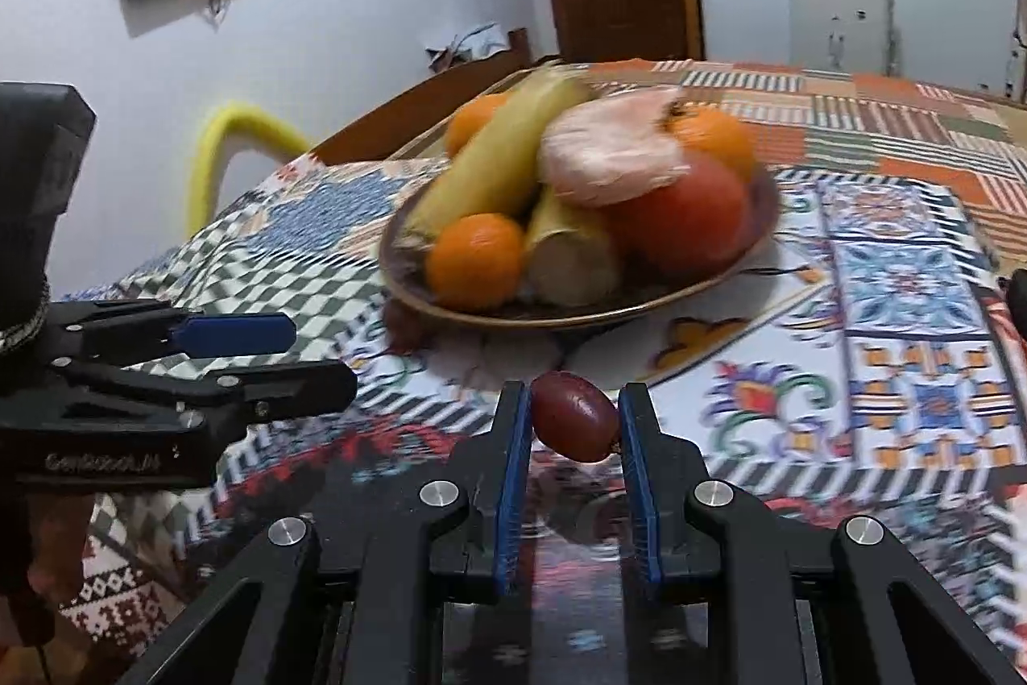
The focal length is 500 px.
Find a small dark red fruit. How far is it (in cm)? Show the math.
Position in the image: (576, 419)
Opposite edges: (575, 375), (575, 460)
Size in the image = 460 - 375 = 85 px
True size ≈ 2.1 cm
Distance from the camera = focal length * true size / size in the image = 500 * 2.1 / 85 = 12.4 cm
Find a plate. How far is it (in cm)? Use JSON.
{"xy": [402, 266], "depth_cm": 21.7}
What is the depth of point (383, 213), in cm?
32.6
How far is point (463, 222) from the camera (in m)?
0.183
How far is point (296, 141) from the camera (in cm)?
132.1
